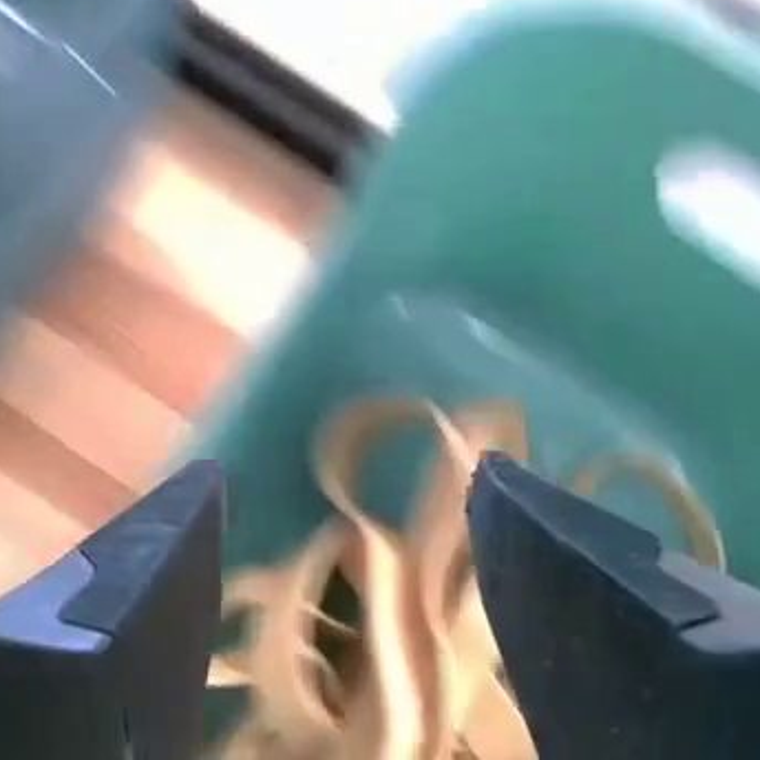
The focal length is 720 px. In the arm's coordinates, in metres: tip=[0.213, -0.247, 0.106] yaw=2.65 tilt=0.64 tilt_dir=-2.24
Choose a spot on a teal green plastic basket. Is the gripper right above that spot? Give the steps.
Teal green plastic basket: at (522, 283)
Going straight down, the gripper lands at: (272, 522)
Gap right in the picture: about 0.073 m
Gap up in the picture: about 0.071 m
Picture right, in the arm's axes = (cos(yaw), sin(yaw)) = (cos(2.65), sin(2.65)) = (-0.882, 0.472)
Picture up, in the arm's axes = (-sin(yaw), cos(yaw)) = (-0.472, -0.882)
Move = gap right * picture right + gap up * picture up = 0.073 * (-0.882, 0.472) + 0.071 * (-0.472, -0.882) = (-0.098, -0.028) m
New position = tip + move = (0.213, -0.247) + (-0.098, -0.028) = (0.115, -0.275) m
Distance to move = sqrt((-0.098)^2 + (-0.028)^2) = 0.102 m
Lined up (within 0.02 m)? 0.102 >= 0.02, so no
